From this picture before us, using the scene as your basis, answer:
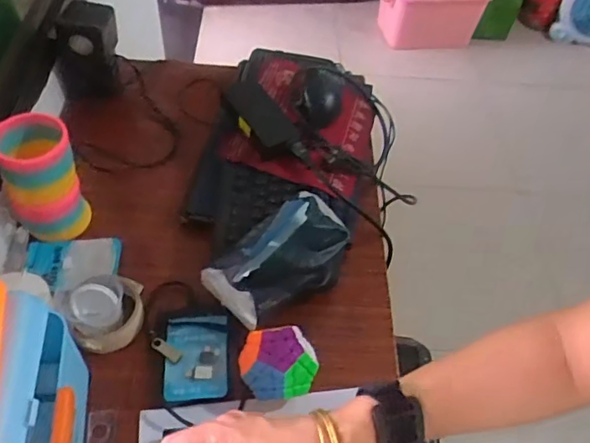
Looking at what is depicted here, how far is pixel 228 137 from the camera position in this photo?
2.546 feet

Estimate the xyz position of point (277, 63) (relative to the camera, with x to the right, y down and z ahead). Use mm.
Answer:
(-28, -260, 892)

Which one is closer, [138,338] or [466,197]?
[138,338]

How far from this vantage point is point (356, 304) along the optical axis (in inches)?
27.49

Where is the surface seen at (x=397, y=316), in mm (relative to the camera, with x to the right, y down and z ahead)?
(343, 318, 1808)

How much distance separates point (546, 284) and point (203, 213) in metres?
1.532

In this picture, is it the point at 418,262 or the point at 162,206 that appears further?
the point at 418,262

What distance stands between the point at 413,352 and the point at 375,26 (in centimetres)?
224.8

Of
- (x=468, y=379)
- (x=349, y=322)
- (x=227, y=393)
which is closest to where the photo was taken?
(x=468, y=379)

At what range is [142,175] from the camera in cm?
80.2

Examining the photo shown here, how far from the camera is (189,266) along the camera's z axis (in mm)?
691

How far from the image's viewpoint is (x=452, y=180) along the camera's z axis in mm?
2011

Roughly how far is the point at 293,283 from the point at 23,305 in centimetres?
27.4

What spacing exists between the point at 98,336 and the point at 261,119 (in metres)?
0.362

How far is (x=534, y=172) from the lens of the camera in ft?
7.107

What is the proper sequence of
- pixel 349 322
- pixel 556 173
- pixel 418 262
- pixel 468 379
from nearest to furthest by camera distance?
pixel 468 379, pixel 349 322, pixel 418 262, pixel 556 173

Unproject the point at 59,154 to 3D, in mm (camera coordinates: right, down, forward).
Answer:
(-274, -78, 632)

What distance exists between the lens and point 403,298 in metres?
1.835

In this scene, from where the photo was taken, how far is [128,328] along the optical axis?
62.6cm

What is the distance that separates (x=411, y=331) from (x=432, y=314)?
0.094 m

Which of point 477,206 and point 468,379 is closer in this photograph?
point 468,379

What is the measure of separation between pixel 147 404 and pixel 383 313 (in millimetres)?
303

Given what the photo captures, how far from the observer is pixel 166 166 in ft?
2.631
